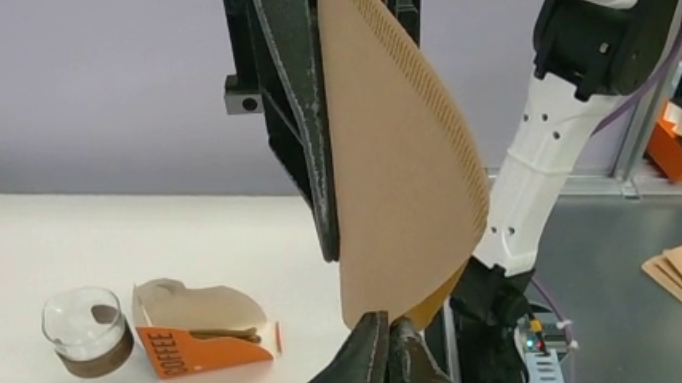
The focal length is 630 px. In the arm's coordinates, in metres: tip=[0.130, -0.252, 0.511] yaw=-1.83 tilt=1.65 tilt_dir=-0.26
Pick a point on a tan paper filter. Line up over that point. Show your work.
Tan paper filter: pixel (411, 179)
Spot straight below the gripper: below the picture
Gap right in the picture ≈ 0.007 m
Gap up in the picture ≈ 0.028 m
Picture right, in the arm's axes = (cos(yaw), sin(yaw)) = (cos(-1.83), sin(-1.83)) = (-0.256, -0.967)
Picture up, in the arm's axes = (-sin(yaw), cos(yaw)) = (0.967, -0.256)
Move = gap right × picture right + gap up × picture up = 0.007 × (-0.256, -0.967) + 0.028 × (0.967, -0.256) = (0.025, -0.014) m
Target = tip + move = (0.130, -0.252) + (0.025, -0.014) = (0.155, -0.266) m
Length of the move = √(0.025² + (-0.014)²) = 0.029 m
Lined up before moving (within 0.02 m)? 0.029 ≥ 0.02, so no
